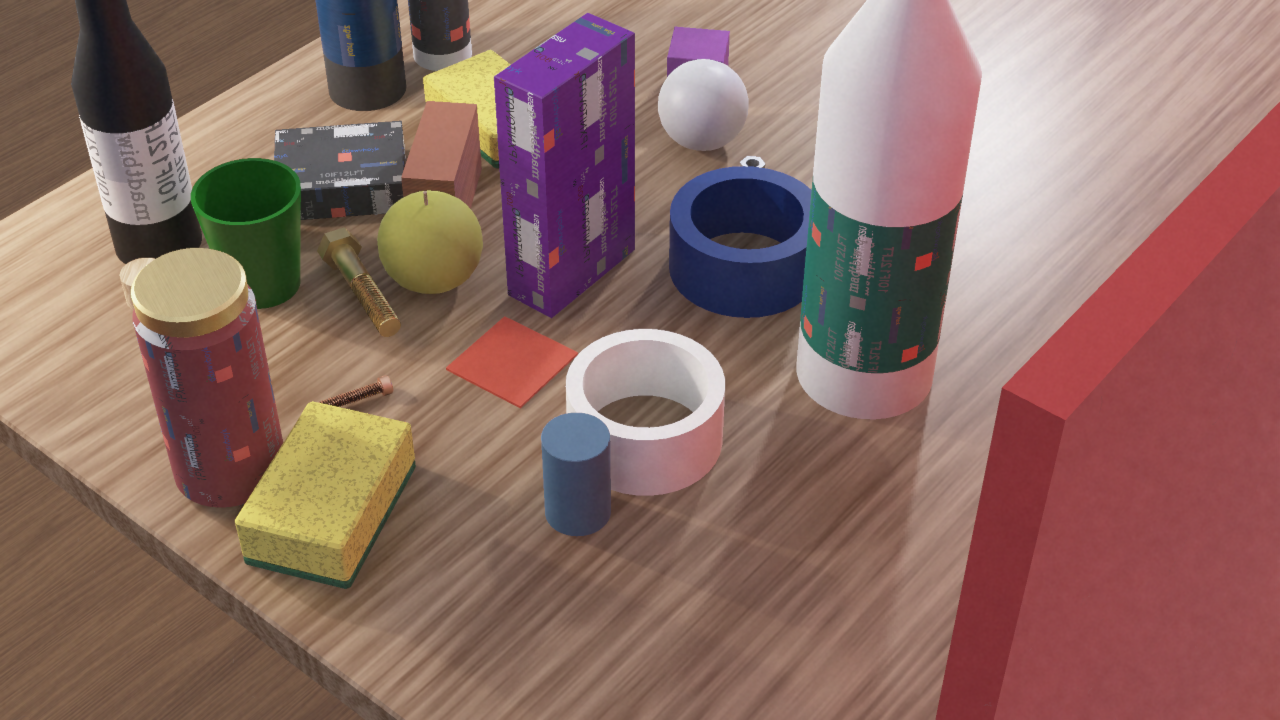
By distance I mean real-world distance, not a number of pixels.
Measured point to point, point (1224,475) and point (127,96) are 28 inches apart.
Measured point to point, the ball at pixel (703,105) and the box at pixel (567,162) are 7 inches apart.
Measured point to point, point (410,384) and the bolt at pixel (358,278) are 4 inches apart.
Measured point to point, point (665,617) and point (991,464) are 20 inches apart.
Measured point to point, point (774,49) and point (142,71) are 20 inches apart.
The estimated depth of the ball at pixel (703,105) from the camera is 50 inches.
